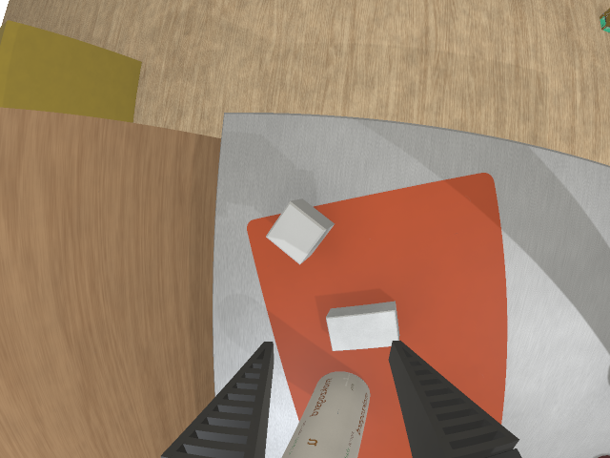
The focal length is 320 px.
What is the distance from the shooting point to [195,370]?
28.28 inches

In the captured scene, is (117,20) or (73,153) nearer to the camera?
(73,153)

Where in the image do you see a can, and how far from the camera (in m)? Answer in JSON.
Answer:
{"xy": [332, 419], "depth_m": 0.206}

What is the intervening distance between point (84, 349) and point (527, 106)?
1.449 meters

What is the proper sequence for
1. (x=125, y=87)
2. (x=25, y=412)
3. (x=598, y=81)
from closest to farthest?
(x=25, y=412)
(x=598, y=81)
(x=125, y=87)

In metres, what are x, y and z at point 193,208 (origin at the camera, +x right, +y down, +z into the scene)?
(-0.235, -0.043, 0.643)

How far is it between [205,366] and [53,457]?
0.489 metres

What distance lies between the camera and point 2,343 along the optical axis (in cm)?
24.5

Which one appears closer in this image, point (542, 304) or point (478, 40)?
point (542, 304)

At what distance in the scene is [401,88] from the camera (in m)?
1.060

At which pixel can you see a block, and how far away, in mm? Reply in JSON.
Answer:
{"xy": [363, 326], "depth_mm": 241}

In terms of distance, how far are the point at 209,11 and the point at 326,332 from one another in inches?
61.14

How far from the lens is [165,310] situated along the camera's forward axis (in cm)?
58.6

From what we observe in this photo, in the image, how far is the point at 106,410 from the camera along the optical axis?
42.2 centimetres

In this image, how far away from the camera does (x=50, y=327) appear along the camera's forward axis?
32.3 cm

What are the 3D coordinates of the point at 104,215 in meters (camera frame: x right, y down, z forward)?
(-0.302, -0.021, 0.412)

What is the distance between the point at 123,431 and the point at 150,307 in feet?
0.872

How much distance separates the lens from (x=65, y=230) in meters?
0.344

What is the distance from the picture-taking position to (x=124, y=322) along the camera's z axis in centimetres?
47.3
